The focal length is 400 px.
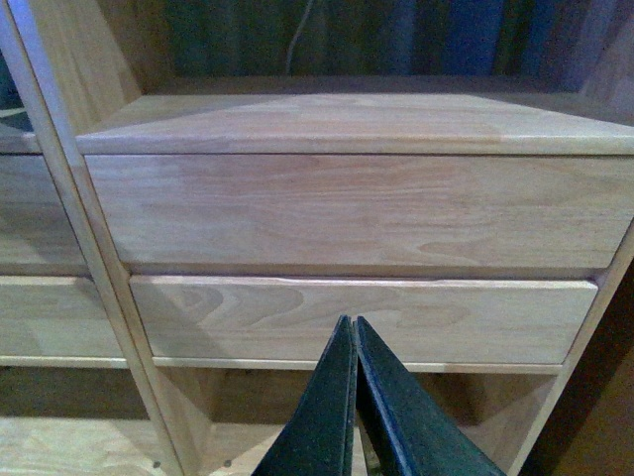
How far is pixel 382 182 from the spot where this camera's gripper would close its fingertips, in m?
0.306

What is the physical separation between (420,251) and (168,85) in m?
0.428

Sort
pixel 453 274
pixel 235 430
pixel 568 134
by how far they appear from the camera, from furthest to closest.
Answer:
pixel 235 430
pixel 453 274
pixel 568 134

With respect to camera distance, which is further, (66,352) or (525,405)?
(525,405)

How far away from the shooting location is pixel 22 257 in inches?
18.21

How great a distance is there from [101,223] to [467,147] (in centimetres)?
38.6

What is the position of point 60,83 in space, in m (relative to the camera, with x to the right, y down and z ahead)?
(-0.231, -0.143, 0.352)

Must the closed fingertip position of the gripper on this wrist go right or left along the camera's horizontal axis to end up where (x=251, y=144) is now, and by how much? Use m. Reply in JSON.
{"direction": "left", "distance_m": 0.070}

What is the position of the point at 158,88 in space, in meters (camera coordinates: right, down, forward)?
(-0.226, -0.219, 0.558)

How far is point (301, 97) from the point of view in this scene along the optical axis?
49.6cm

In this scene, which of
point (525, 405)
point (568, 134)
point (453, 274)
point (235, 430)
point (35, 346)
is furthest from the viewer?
point (235, 430)

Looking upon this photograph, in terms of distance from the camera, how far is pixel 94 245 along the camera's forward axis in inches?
17.41

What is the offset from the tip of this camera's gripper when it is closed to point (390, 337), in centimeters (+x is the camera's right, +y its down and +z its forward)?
(8.8, 10.1, 41.2)

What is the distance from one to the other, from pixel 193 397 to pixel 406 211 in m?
0.595

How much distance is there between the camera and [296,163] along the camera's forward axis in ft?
1.249

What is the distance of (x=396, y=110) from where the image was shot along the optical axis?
17.39 inches

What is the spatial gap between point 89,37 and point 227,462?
810mm

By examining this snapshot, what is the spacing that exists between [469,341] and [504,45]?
0.526m

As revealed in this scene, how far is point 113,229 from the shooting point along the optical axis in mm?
433

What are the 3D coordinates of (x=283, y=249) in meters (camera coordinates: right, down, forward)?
(-0.037, 0.008, 0.439)

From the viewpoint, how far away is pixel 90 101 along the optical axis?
0.399 metres

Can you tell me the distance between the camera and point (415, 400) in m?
0.069

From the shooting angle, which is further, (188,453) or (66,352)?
(188,453)

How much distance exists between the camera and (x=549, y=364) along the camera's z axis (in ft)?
1.759

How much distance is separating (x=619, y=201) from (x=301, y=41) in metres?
0.550

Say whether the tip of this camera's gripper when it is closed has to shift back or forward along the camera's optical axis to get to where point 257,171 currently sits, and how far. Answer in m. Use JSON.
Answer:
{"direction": "forward", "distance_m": 0.287}
